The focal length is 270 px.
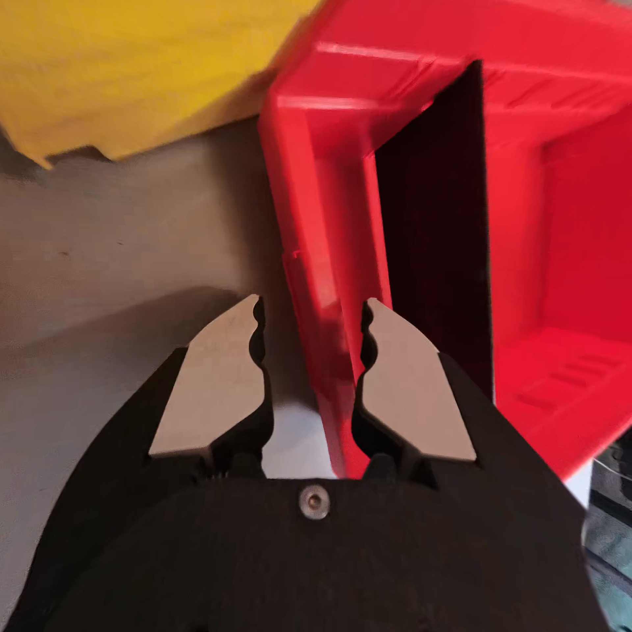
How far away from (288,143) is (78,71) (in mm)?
63

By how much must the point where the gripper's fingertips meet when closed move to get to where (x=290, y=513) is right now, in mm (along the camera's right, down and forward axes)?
(-4, 44, -96)

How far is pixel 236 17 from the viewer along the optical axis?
0.08 m

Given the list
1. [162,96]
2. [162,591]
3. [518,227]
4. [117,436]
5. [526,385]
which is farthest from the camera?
[518,227]

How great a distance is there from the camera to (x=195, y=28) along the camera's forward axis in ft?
0.26

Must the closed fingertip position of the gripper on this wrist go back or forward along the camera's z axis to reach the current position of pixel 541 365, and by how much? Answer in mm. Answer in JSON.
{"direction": "forward", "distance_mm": 86}

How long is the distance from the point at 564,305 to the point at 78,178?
392mm

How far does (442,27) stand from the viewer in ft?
0.28

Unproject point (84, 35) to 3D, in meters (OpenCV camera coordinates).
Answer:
(-0.061, -0.073, 0.069)

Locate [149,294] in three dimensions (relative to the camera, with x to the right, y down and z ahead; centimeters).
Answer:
(-8.9, -1.1, 14.1)

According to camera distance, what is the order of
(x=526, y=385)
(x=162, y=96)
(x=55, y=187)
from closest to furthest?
(x=162, y=96) → (x=55, y=187) → (x=526, y=385)

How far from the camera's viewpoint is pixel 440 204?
0.14 meters

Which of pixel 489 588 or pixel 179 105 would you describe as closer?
pixel 489 588

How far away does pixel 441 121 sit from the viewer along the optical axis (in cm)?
12.5

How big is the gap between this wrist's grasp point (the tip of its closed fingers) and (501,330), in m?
0.22

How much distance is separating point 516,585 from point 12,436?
196mm

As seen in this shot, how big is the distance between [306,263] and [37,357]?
13.6 centimetres

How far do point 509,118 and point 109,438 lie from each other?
256 mm

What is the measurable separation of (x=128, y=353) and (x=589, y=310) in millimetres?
374

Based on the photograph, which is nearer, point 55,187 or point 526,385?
point 55,187

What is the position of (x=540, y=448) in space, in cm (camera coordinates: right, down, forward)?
(13.3, 7.9, 15.7)

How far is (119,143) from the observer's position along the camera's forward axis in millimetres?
112

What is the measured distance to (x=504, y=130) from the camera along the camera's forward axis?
0.618 feet

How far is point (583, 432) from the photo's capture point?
0.16 metres

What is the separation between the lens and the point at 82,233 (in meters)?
0.13

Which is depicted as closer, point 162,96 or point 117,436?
point 117,436

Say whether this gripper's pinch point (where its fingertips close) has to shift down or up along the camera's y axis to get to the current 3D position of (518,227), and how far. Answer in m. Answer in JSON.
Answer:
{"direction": "up", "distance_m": 0.076}
